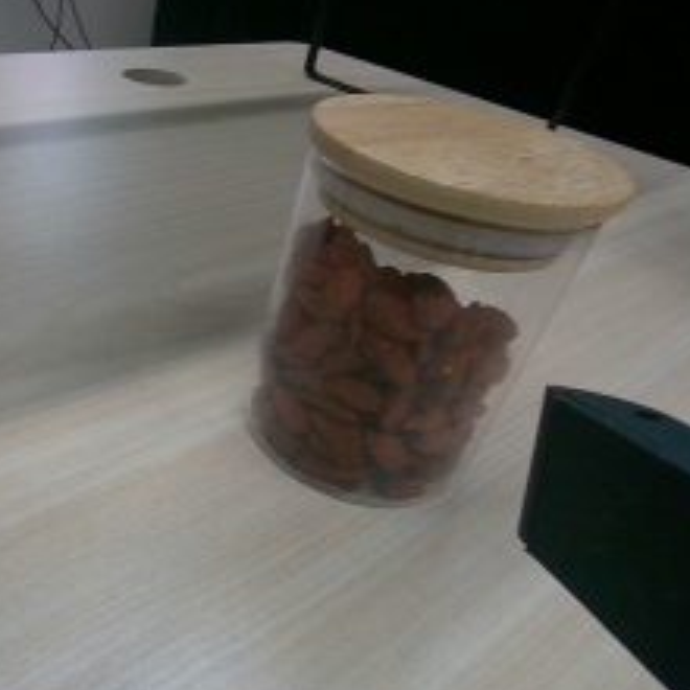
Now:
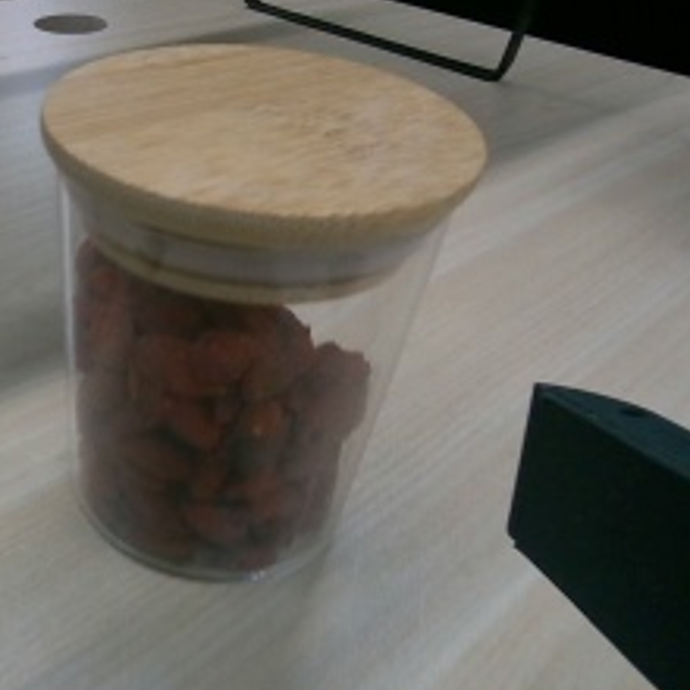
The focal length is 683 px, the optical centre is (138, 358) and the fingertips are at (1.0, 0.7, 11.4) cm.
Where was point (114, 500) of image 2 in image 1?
[303, 433]
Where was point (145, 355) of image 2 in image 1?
[373, 308]
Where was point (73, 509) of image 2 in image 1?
[254, 447]
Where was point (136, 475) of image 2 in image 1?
[335, 408]
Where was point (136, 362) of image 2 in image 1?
[362, 313]
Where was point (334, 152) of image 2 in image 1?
[534, 170]
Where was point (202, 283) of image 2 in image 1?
[440, 252]
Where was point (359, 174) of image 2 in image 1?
[558, 183]
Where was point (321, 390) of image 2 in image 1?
[494, 345]
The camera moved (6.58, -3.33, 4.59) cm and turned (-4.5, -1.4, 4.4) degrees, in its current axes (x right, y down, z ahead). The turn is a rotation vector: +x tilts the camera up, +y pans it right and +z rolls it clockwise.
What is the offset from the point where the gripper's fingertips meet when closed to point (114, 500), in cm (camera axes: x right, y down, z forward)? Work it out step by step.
In image 1: (303, 433)
Lens distortion: small
With the camera's turn undone = (303, 433) rotated by (4.5, 1.4, -4.4) degrees = (323, 366)
Disparity in x = 323 - 114 = 209 px
Pixels from centre = 323 - 138 = 185 px
Depth = (focal length * move right - pixels from centre * move ahead) / disparity = (683 * 6.58 - 185 * 4.59) / 209 = (4494.14 - 849.15) / 209 = 3644.99 / 209 = 17.4 cm
Right of the camera = (x - centre x) * depth / focal length = (114 - 138) * 17.4 / 683 = -0.6 cm
Down from the camera = (y - centre y) * depth / focal length = (500 - 358) * 17.4 / 683 = 3.6 cm
From the fingertips = (right, down, depth) - fingertips = (-0.6, 3.6, 17.4) - (1.0, 0.7, 11.4) = (-1.6, 2.9, 6.0) cm
Between the fingers? no
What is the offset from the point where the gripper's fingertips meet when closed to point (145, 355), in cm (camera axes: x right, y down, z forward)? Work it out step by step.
In image 1: (373, 308)
Lens distortion: small
With the camera's turn undone = (373, 308) rotated by (4.5, 1.4, -4.4) degrees = (388, 234)
Disparity in x = 388 - 145 = 243 px
Pixels from centre = 388 - 138 = 250 px
Depth = (focal length * move right - pixels from centre * move ahead) / disparity = (683 * 6.58 - 250 * 4.59) / 243 = (4494.14 - 1147.5) / 243 = 3346.64 / 243 = 13.8 cm
Right of the camera = (x - centre x) * depth / focal length = (145 - 138) * 13.8 / 683 = 0.1 cm
Down from the camera = (y - centre y) * depth / focal length = (355 - 358) * 13.8 / 683 = -0.1 cm
From the fingertips = (right, down, depth) - fingertips = (0.1, -0.1, 13.8) - (1.0, 0.7, 11.4) = (-0.9, -0.8, 2.4) cm
Between the fingers? no
